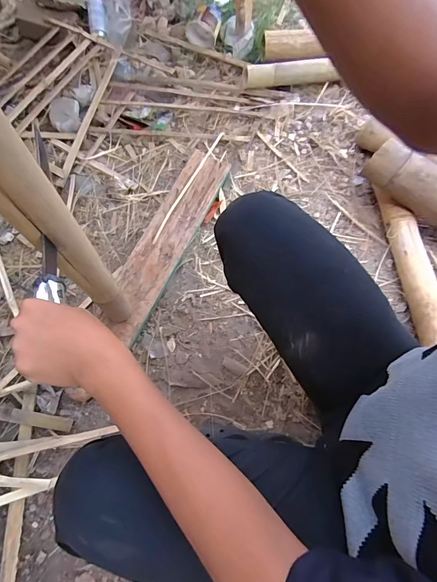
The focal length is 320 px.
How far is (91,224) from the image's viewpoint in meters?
0.845

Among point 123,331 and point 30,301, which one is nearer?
point 30,301

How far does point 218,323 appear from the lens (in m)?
0.775

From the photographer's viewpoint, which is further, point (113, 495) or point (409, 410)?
point (409, 410)

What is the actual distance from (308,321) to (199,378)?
1.188 feet

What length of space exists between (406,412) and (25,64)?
1443 mm

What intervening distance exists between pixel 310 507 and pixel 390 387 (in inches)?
6.33

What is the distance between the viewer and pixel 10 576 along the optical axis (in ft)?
1.764

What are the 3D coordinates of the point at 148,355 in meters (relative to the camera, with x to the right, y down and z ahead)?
(-0.172, 0.155, 0.737)

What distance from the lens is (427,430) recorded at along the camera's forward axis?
0.939 ft

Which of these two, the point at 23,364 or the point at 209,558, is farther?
the point at 23,364

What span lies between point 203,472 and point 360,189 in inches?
34.90

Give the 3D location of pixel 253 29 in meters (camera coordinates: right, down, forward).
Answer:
(0.098, -0.802, 1.038)

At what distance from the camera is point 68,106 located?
969 mm

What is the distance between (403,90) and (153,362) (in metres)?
0.635

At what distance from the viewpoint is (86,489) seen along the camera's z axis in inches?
11.42

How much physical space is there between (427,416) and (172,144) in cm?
91.5

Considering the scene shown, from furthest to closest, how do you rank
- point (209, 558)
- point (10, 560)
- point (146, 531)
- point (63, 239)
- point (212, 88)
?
1. point (212, 88)
2. point (10, 560)
3. point (63, 239)
4. point (146, 531)
5. point (209, 558)

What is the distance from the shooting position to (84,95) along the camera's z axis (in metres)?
1.019

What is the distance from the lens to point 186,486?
9.96 inches

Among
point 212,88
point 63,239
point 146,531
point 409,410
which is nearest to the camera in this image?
point 146,531

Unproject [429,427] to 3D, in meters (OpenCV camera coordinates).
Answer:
(0.181, 0.120, 0.287)

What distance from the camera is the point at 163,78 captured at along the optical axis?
101.7 cm
